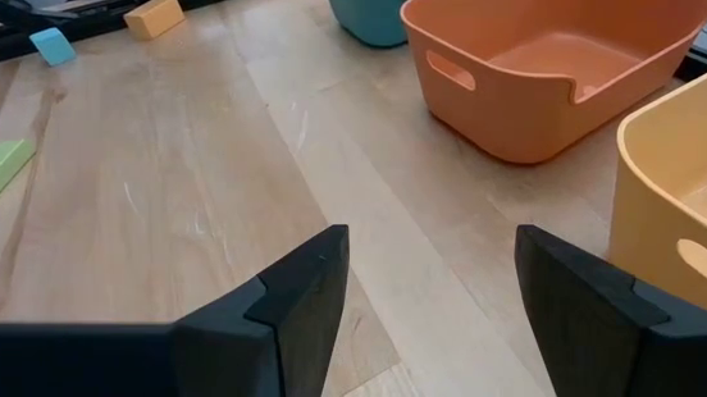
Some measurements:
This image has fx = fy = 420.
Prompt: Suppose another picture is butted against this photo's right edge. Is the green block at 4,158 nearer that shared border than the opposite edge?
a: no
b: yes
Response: a

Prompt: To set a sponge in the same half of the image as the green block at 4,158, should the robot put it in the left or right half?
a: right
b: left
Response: b

